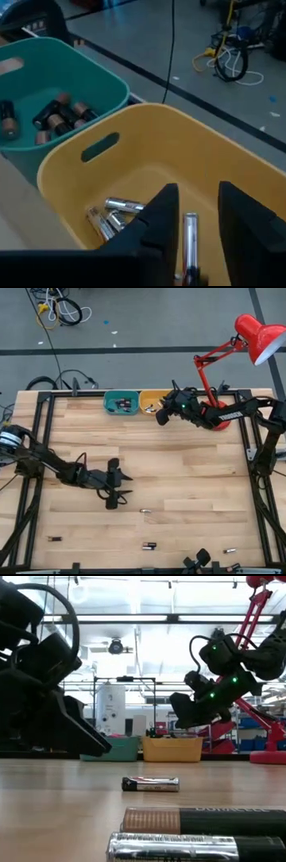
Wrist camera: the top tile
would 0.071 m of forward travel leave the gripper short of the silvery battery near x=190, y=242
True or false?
False
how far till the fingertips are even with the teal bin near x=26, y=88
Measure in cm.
Approximately 18.8 cm
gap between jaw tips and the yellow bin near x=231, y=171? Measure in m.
Approximately 0.071 m
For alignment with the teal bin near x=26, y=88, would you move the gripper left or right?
Left
